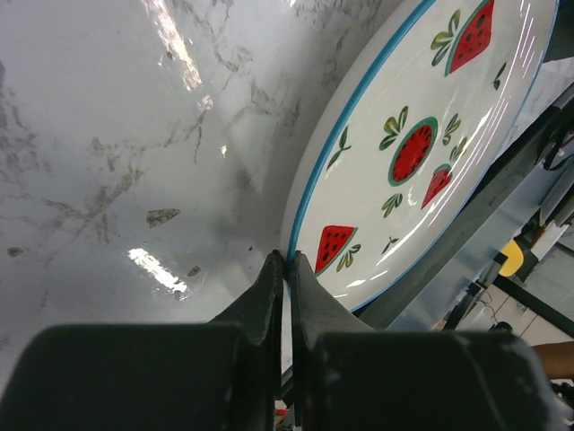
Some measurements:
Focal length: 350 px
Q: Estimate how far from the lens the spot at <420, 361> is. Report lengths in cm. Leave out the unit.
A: 3.1
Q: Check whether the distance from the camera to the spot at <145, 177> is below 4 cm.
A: no
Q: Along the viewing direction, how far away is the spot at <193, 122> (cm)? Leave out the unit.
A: 10.0
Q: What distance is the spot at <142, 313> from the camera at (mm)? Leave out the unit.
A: 131
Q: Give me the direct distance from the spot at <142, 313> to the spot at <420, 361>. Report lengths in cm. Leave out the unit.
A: 12.3
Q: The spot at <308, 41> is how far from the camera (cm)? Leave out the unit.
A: 11.2
